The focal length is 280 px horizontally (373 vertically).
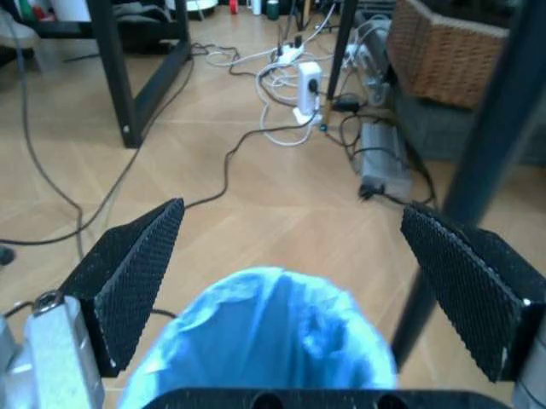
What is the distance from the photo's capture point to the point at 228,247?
2.332 ft

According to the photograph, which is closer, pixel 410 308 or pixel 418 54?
pixel 410 308

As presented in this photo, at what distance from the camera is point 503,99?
9.89 inches

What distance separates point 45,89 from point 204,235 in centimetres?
116.0

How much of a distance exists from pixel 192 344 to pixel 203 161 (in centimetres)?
68.1

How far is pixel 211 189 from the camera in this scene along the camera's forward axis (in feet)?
2.794

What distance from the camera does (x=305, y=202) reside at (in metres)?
0.821

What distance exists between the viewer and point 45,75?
1392mm

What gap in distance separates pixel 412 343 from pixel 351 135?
754mm

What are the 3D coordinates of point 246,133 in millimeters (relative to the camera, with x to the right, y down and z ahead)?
(-101, -211, 1056)

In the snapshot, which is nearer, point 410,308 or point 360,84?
point 410,308

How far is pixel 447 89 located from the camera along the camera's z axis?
35.59 inches

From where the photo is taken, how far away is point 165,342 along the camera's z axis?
0.946 feet

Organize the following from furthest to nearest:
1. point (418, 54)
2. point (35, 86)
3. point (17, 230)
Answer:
point (35, 86)
point (418, 54)
point (17, 230)

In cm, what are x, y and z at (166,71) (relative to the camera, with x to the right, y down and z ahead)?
(-48.1, -46.3, 124.9)

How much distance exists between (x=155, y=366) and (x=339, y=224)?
1.919ft

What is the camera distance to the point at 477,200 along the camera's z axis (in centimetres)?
28.9

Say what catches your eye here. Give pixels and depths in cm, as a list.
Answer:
- ruffled light blue bag (273, 328): 36.6 cm
